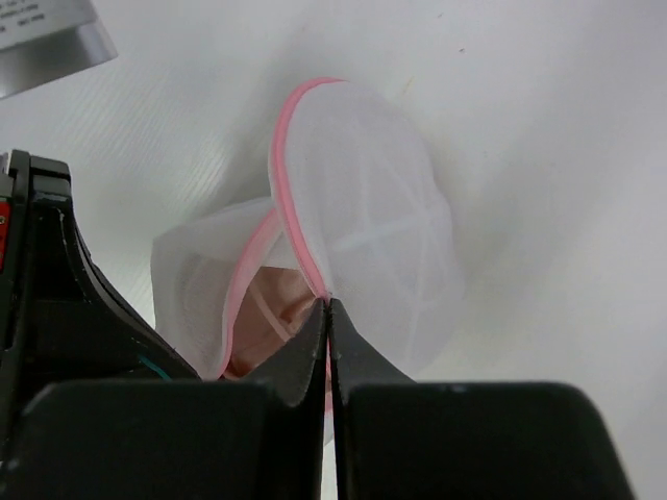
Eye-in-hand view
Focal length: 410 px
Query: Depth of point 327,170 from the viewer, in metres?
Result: 0.249 meters
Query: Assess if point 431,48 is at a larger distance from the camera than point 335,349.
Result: Yes
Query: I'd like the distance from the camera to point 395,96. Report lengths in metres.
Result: 0.294 meters
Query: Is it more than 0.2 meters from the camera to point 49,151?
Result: Yes
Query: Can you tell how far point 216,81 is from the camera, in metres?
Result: 0.296 meters
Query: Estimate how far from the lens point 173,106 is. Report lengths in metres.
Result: 0.298 meters
